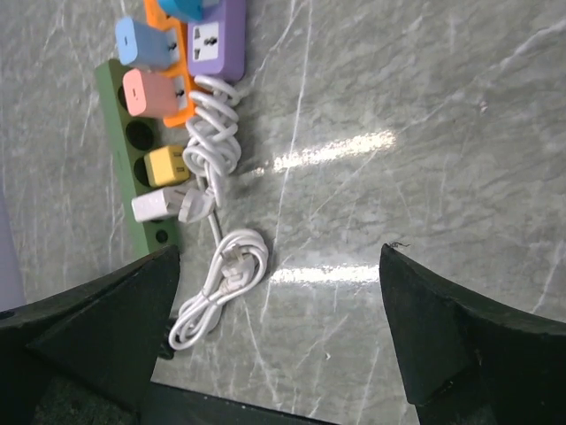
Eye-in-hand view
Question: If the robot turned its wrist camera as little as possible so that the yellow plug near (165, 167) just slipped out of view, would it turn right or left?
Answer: right

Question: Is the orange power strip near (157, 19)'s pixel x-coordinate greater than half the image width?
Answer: no

